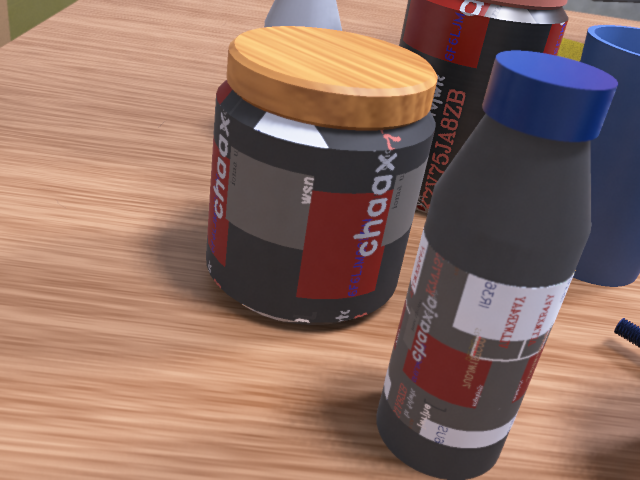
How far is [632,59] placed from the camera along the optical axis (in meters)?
0.27

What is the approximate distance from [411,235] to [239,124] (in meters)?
0.14

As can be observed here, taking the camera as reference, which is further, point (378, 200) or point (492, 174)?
point (378, 200)

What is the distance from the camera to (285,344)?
0.26 m

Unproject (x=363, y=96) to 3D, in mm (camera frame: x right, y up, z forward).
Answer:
(14, 47, 218)

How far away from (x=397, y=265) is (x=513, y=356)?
9.3 centimetres

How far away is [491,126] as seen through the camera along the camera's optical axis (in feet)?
0.55

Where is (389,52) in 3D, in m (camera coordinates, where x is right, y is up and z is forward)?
(0.027, 0.074, 0.262)

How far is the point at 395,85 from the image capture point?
226 millimetres

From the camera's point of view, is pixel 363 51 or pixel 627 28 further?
pixel 627 28

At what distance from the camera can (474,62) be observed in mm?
318

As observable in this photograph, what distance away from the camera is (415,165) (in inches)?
9.61

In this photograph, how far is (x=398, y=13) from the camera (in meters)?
0.82

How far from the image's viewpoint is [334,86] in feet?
0.71

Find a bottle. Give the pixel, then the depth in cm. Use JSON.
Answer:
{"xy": [494, 265], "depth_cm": 17.1}

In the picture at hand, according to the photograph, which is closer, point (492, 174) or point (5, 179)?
point (492, 174)

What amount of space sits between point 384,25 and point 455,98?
45.6cm

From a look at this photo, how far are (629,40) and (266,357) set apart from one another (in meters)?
0.23
